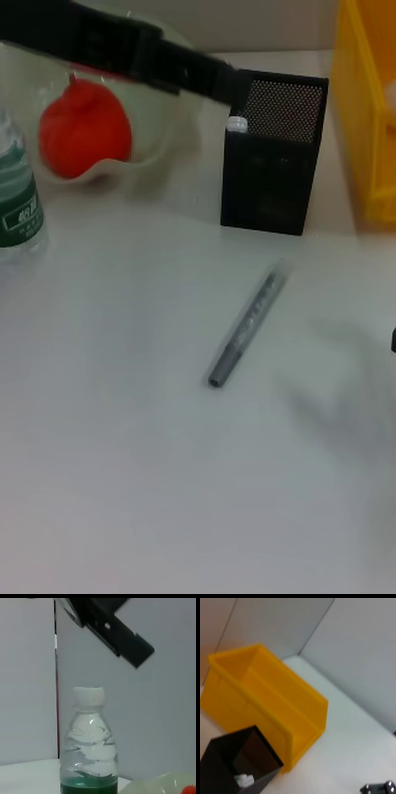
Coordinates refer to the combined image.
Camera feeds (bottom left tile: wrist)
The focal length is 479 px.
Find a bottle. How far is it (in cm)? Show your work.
Location: (90, 781)
Edge pixels: (60, 775), (116, 775)
Span in the image = 116 - 60 = 56 px
Actual span ~ 5.8 cm
Distance from the camera = focal length * actual span / span in the image = 479 * 5.8 / 56 = 49.6 cm
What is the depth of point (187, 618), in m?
0.69
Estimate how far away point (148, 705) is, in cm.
77.7
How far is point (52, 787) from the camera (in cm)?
79.0
